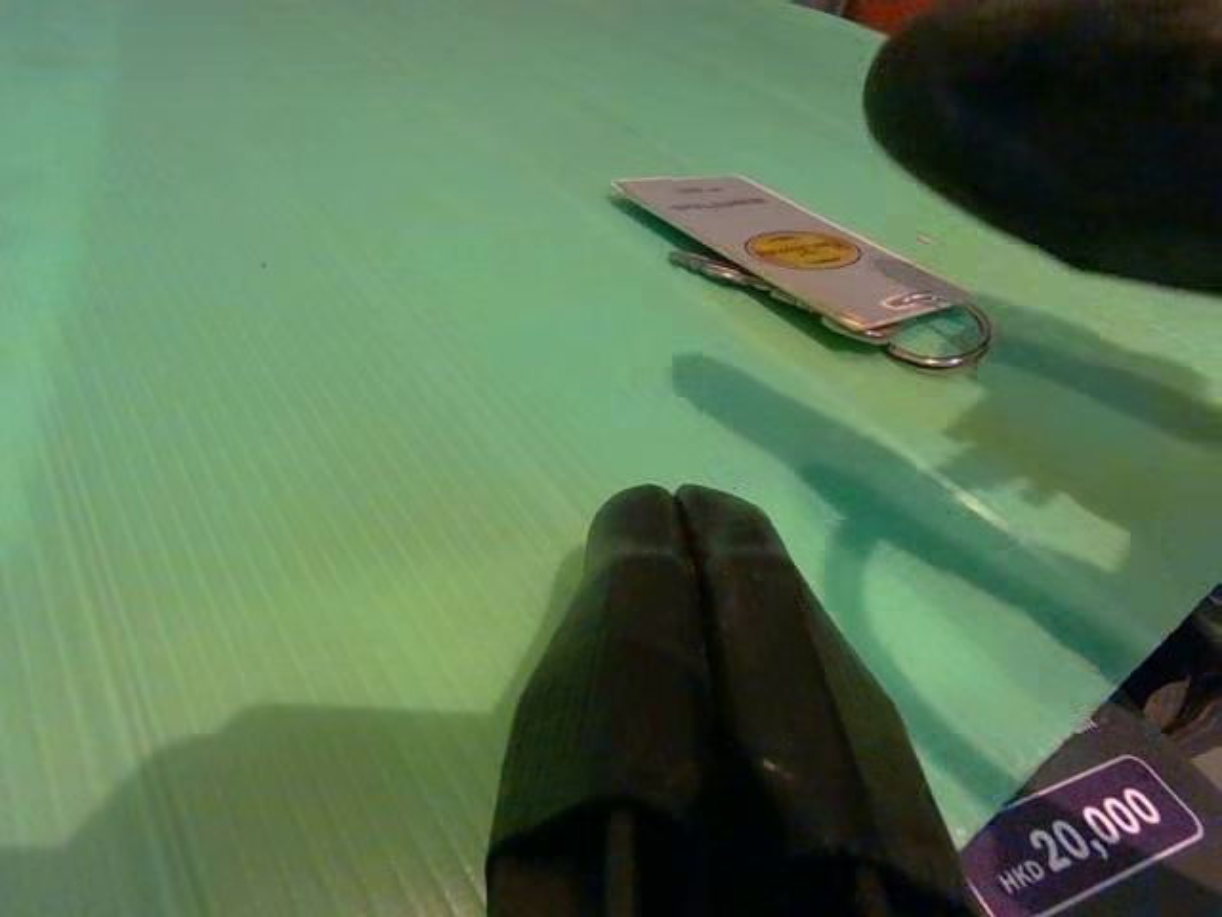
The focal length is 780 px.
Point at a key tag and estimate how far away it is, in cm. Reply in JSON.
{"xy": [867, 295], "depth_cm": 18.7}
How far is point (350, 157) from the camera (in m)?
0.215
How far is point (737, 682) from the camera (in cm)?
6.4
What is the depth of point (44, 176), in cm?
18.4
